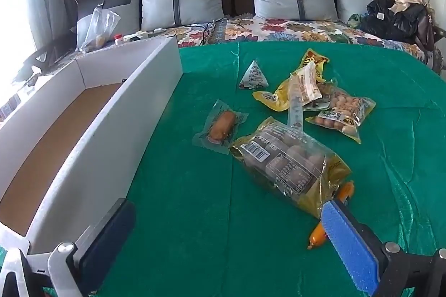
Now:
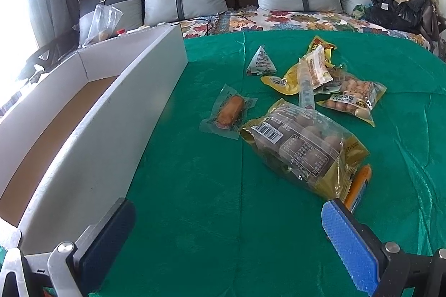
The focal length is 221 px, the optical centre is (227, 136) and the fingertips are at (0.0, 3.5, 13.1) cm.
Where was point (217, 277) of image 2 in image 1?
[206, 282]
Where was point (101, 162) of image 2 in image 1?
[100, 174]
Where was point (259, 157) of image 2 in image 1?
[247, 173]
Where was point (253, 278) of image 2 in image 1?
[239, 285]
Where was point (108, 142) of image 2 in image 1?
[107, 156]
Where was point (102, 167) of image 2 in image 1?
[102, 179]
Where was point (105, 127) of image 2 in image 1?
[104, 141]
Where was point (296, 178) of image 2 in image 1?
[281, 193]
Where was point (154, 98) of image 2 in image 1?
[150, 111]
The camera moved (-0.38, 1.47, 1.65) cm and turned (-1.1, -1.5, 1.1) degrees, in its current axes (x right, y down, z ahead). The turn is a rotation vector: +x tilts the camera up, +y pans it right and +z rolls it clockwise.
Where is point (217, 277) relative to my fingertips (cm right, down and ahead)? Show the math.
Same point in image 1: (206, 282)
Lens distortion: too large to triangulate
Depth ≈ 16.2 cm
Right of the camera ≈ -0.8 cm
Down from the camera ≈ 12.1 cm
From the fingertips = (right, down, depth) - fingertips = (-0.8, 12.1, 16.2) - (0.0, 3.5, 13.1) = (-0.8, 8.6, 3.1) cm
Is that point where the fingertips would close? no
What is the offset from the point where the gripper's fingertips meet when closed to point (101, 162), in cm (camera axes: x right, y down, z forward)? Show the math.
Same point in image 1: (100, 174)
Lens distortion: too large to triangulate
Depth ≈ 19.5 cm
Right of the camera ≈ -12.6 cm
Down from the camera ≈ 2.6 cm
From the fingertips = (right, down, depth) - fingertips = (-12.6, 2.6, 19.5) - (0.0, 3.5, 13.1) = (-12.6, -0.9, 6.4) cm
Is that point where the fingertips would close? no
